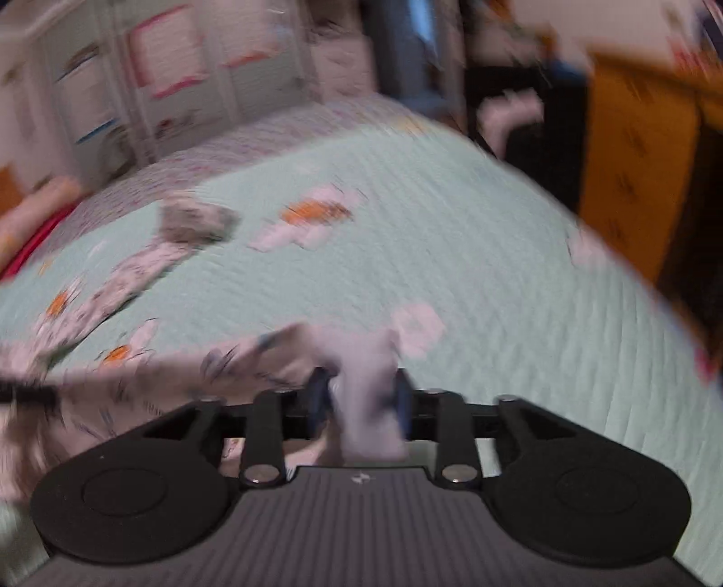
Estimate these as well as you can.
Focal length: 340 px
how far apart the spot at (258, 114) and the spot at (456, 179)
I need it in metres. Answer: ~2.158 m.
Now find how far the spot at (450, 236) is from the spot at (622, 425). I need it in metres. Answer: ~0.260 m.
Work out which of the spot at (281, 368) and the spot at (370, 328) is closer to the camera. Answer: The spot at (281, 368).
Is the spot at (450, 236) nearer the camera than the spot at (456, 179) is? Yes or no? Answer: Yes.
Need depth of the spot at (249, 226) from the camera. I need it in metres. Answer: ~0.499 m.
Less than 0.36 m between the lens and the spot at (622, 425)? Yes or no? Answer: Yes.
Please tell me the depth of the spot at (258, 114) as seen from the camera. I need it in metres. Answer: ~2.074 m.
